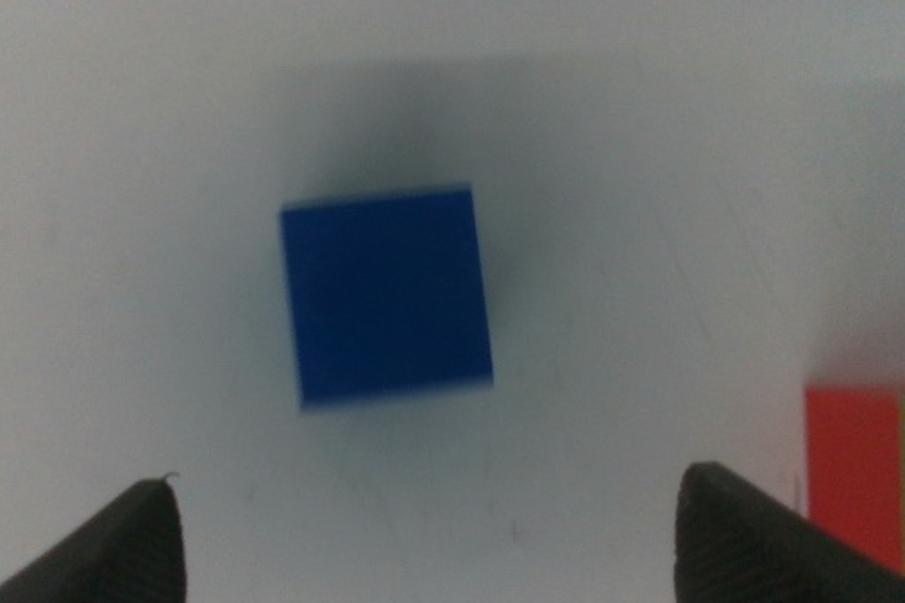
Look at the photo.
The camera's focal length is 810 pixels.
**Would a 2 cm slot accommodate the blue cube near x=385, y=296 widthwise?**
nope

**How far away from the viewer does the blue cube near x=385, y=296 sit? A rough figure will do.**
The camera is separated from the blue cube near x=385, y=296 by 20 cm.

